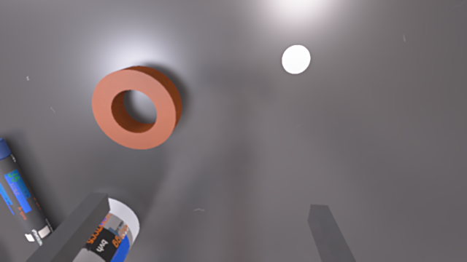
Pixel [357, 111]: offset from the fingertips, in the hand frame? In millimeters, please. right: 102, up: 14 and forward: 92
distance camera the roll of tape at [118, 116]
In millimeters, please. 174
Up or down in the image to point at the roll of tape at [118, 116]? up
